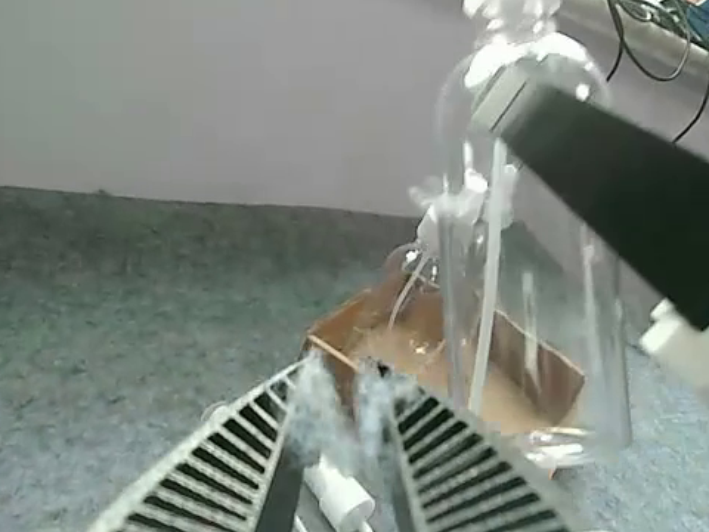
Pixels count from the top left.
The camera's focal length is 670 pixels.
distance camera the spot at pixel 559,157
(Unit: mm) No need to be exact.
~128 millimeters.

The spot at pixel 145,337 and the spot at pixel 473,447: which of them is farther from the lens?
The spot at pixel 145,337.

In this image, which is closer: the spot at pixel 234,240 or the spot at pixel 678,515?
The spot at pixel 678,515.

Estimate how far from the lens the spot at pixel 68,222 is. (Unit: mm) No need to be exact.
~457 millimeters.

